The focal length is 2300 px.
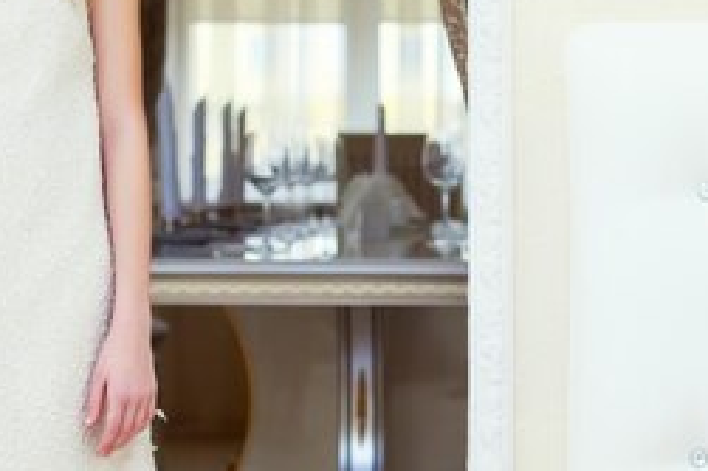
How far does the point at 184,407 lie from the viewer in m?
8.58

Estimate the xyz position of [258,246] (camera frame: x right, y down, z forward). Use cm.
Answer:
(-22, 3, 542)

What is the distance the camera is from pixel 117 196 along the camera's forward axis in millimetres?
2795

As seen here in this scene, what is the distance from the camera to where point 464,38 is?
388 cm

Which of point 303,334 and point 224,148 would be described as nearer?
point 303,334

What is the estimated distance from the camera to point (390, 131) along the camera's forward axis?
28.2ft

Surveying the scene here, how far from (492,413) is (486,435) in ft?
0.10

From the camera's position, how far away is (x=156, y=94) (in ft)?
28.1

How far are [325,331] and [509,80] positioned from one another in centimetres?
263

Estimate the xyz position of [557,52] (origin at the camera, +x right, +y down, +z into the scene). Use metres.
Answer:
(0.26, -0.24, 2.96)

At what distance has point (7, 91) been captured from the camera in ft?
8.88

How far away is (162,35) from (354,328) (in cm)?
341

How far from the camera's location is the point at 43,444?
2694 mm

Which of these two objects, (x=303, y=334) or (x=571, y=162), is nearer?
(x=571, y=162)

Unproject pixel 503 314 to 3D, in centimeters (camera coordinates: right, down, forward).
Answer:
(19, 10, 296)

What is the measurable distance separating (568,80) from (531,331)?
328mm

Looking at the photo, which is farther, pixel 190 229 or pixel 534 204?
pixel 190 229

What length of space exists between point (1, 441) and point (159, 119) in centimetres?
570

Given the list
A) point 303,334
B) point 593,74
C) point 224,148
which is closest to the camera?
point 593,74

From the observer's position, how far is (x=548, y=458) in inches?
118

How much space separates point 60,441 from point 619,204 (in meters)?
0.74

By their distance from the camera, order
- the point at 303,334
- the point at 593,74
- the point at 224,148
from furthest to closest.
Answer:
the point at 224,148 > the point at 303,334 > the point at 593,74

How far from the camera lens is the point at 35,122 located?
2716 mm
